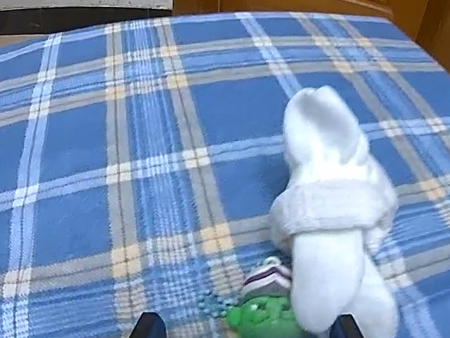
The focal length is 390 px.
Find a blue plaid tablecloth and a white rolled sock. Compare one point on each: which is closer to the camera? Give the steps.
Blue plaid tablecloth: at (66, 196), depth ≈ 16.3 cm
White rolled sock: at (330, 208), depth ≈ 12.4 cm
Compare the depths: 12.4 < 16.3
Closer: white rolled sock
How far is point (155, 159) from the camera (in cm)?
18.2
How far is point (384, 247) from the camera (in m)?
0.161
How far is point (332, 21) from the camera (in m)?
0.300
